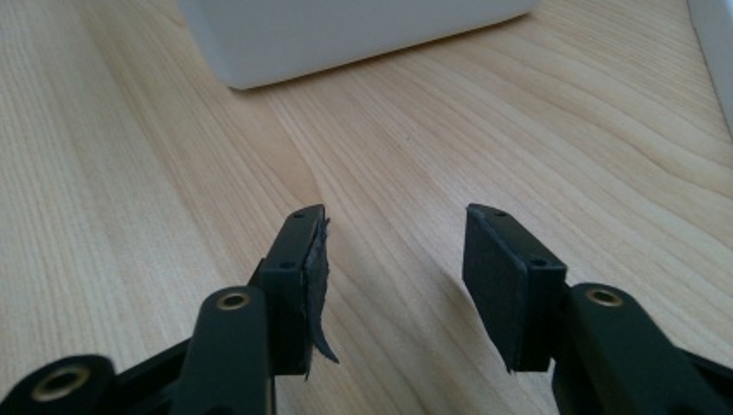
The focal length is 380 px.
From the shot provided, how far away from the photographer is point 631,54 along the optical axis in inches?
6.51

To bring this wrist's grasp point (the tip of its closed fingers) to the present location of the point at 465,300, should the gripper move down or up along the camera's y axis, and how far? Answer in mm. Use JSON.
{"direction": "down", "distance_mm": 21}

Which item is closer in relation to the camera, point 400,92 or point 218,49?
point 218,49

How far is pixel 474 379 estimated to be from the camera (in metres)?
0.100

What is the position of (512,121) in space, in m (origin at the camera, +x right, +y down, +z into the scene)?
(0.058, -0.033, 0.147)

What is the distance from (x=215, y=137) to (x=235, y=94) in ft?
0.081

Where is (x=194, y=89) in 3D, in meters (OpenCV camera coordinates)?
(-0.076, -0.053, 0.167)

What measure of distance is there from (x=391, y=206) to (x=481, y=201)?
0.031 metres

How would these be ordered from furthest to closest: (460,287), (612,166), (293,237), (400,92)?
(400,92) → (612,166) → (460,287) → (293,237)

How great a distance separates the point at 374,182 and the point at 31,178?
132 millimetres

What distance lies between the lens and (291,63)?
0.151 metres

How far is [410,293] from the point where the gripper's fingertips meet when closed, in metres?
0.020

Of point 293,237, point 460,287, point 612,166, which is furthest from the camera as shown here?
point 612,166

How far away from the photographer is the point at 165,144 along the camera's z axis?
15.0 cm

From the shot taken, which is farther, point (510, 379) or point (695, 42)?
point (695, 42)

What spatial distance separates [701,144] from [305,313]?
15.7 centimetres

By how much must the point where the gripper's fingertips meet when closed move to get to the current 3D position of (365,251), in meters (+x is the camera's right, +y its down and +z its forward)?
(-0.009, 0.008, 0.008)

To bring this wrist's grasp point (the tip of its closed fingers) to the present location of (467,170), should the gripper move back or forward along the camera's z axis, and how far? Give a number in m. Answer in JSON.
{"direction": "forward", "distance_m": 0.023}

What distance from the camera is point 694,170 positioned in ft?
0.431

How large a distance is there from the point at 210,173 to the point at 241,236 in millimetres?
31

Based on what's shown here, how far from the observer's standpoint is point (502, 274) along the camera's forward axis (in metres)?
0.075

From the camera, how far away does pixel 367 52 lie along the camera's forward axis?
16.0 centimetres

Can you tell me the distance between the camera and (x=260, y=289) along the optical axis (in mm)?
69

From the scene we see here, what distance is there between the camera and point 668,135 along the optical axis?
0.140m

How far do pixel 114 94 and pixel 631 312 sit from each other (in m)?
0.201

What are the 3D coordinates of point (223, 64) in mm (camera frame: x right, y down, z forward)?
(-54, -54, 143)

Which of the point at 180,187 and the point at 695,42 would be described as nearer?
the point at 180,187
